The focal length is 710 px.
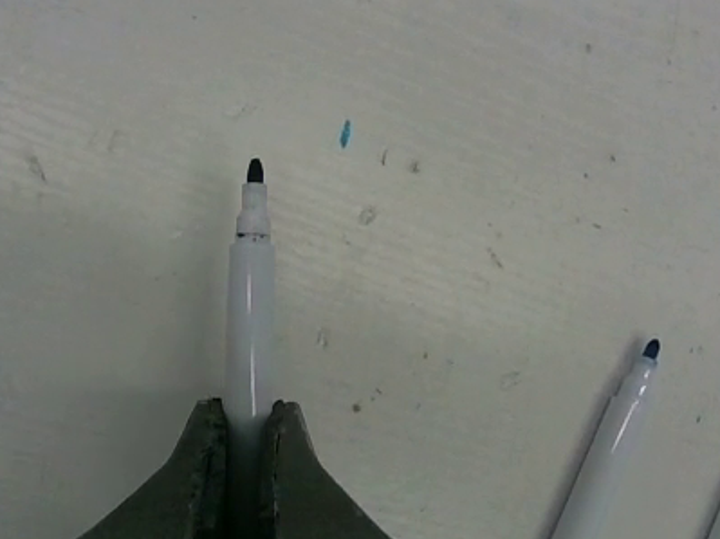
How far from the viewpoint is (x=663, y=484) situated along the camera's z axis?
18.9 centimetres

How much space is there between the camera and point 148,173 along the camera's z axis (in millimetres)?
153

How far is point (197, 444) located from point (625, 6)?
0.152 metres

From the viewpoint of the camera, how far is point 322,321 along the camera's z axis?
0.538ft

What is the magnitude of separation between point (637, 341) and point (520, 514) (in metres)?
0.054

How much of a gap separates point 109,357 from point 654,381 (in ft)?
0.449

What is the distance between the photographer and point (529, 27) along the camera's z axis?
17.8 cm

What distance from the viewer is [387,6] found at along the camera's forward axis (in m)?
0.168

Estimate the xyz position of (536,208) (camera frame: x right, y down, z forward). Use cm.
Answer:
(4.3, -1.5, 17.9)

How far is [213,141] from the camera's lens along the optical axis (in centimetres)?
15.7

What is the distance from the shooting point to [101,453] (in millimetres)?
150

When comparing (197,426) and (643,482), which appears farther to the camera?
(643,482)

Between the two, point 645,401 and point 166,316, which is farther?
point 645,401

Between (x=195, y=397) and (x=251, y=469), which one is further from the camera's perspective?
(x=195, y=397)

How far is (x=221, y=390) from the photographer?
15.7cm

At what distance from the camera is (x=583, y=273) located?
182 millimetres

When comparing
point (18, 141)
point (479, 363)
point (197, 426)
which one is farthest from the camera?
point (479, 363)

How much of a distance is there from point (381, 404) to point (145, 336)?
2.27 inches

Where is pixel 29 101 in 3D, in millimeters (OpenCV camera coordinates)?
(-71, -36, 147)

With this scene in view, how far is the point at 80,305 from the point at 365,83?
8.2 centimetres

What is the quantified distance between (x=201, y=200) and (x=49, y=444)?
0.063m

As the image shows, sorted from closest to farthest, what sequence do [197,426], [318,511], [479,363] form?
[318,511] < [197,426] < [479,363]

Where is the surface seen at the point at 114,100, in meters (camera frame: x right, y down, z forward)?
(-0.054, -0.037, 0.151)
